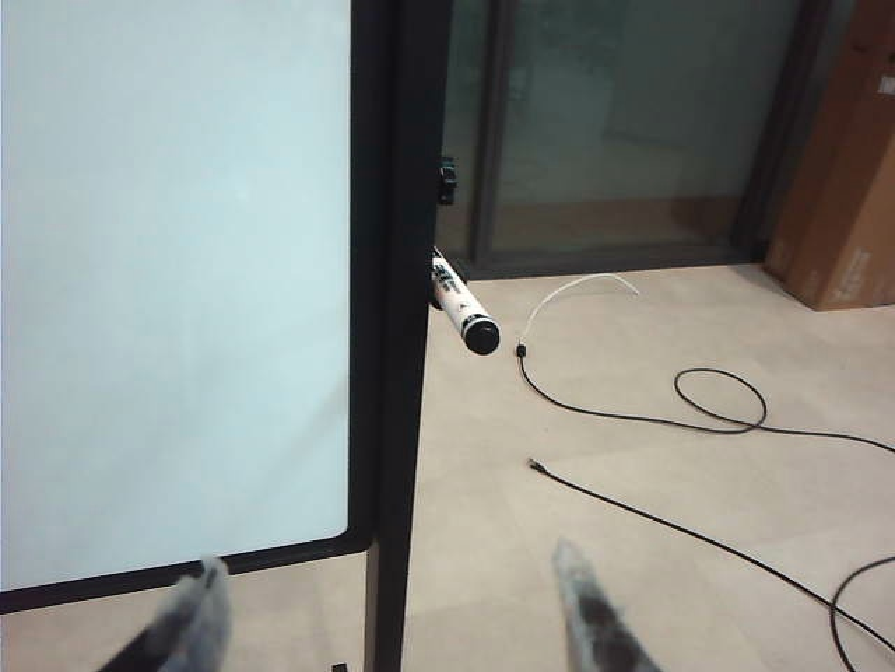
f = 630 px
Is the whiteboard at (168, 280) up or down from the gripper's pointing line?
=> down
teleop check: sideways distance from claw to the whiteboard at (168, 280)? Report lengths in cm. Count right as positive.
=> -11.7
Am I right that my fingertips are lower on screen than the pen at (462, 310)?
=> yes
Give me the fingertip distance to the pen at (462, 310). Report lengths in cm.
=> 17.7
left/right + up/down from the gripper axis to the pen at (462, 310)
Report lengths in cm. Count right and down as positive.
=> 0.8, 4.9
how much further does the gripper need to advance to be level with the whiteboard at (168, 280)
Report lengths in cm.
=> 17.9
